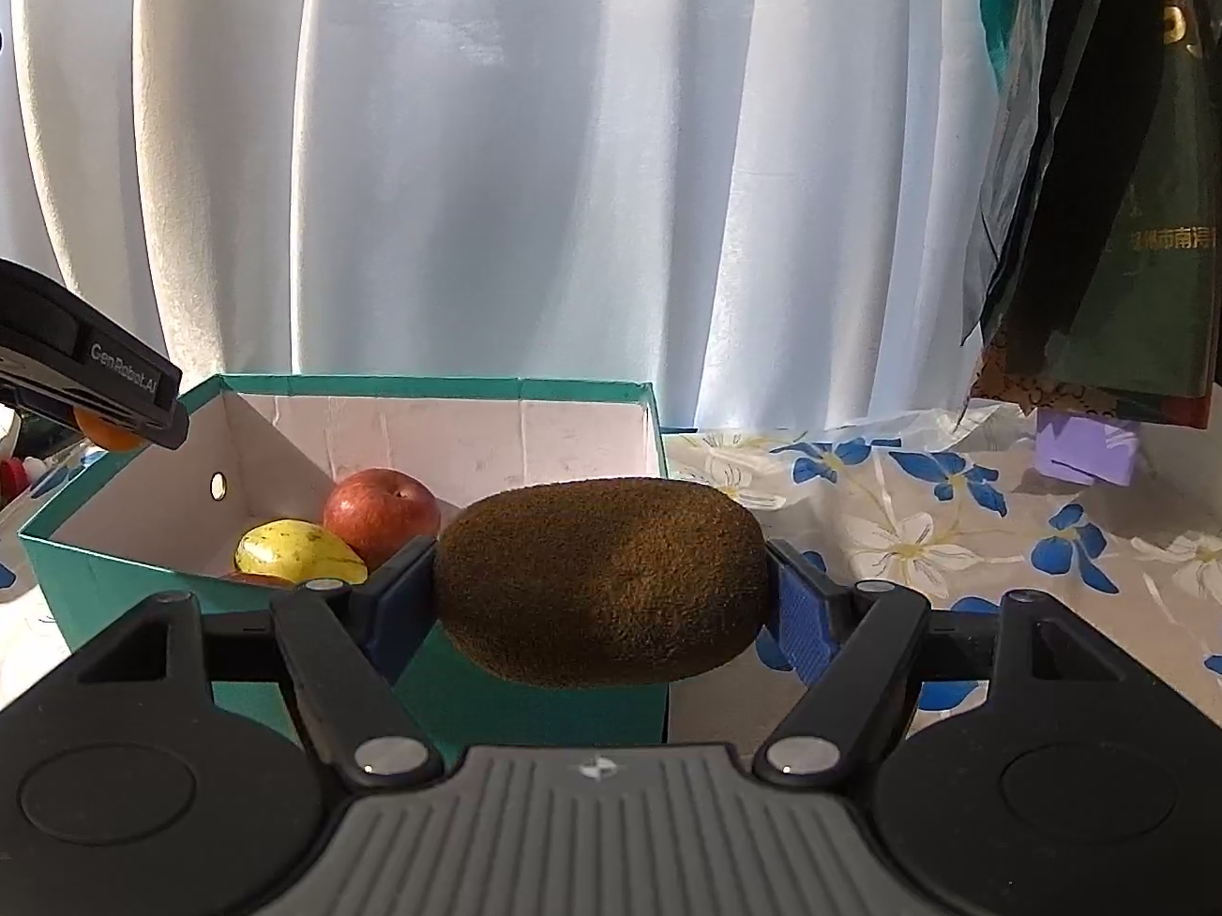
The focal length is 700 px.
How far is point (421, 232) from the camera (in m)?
0.517
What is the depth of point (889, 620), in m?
0.083
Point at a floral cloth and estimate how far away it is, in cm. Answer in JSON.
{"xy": [1012, 533], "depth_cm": 43.2}
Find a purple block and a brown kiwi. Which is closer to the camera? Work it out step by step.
Purple block: pixel (1092, 448), depth ≈ 36.4 cm
Brown kiwi: pixel (604, 584), depth ≈ 11.3 cm
Depths: 11.3 < 36.4
Answer: brown kiwi
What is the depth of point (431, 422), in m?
0.418
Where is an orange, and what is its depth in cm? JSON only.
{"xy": [107, 434], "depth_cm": 17.6}
